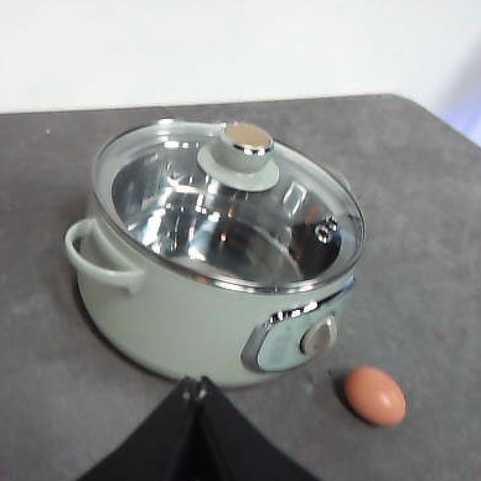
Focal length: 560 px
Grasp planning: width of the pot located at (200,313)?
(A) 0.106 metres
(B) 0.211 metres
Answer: (B)
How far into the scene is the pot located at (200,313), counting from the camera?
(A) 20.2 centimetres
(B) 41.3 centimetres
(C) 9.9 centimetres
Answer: (B)
